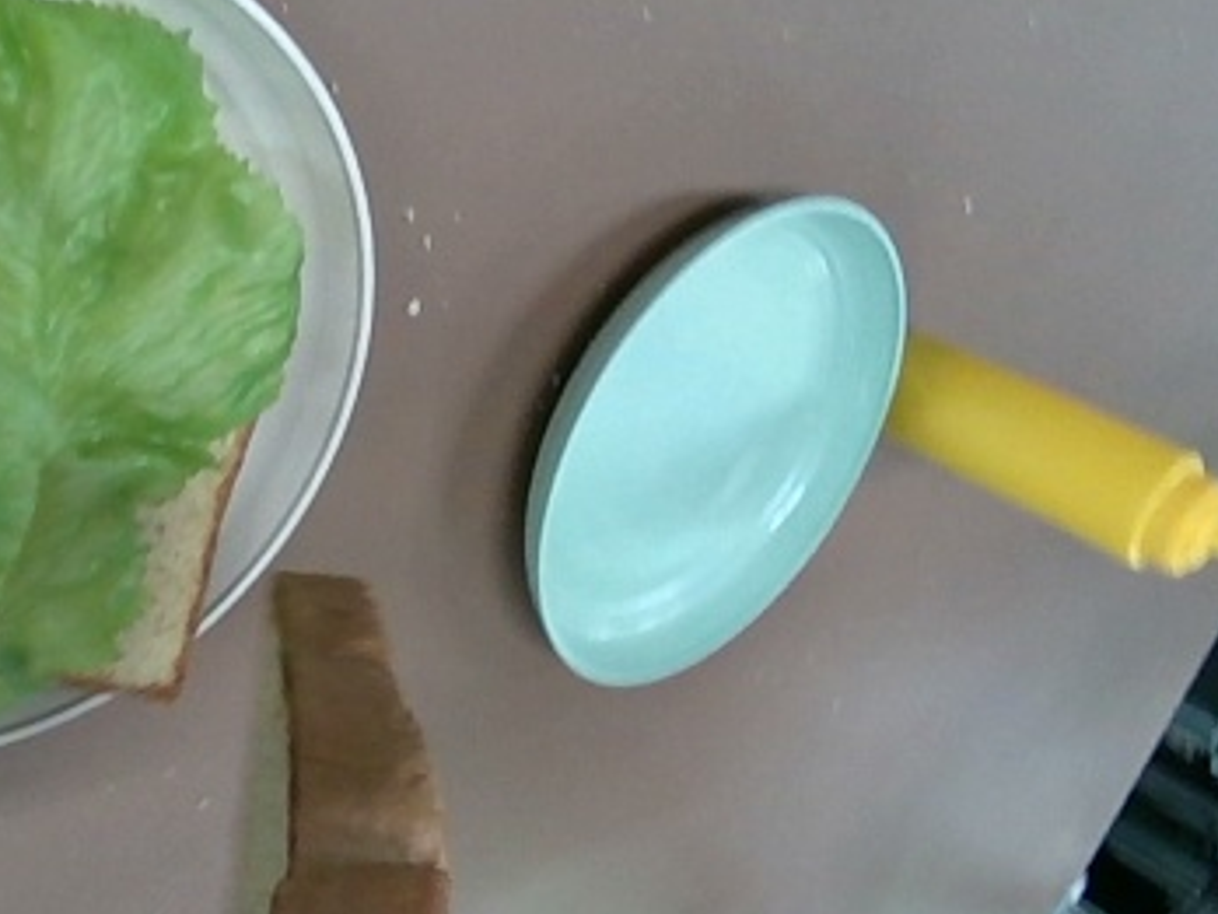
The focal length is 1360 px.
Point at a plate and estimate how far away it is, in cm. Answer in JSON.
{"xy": [719, 418], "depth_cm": 53.2}
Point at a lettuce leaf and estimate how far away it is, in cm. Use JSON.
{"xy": [19, 260], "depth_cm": 28.5}
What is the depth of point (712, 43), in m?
0.433
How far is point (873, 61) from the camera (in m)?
0.495
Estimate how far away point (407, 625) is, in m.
0.477
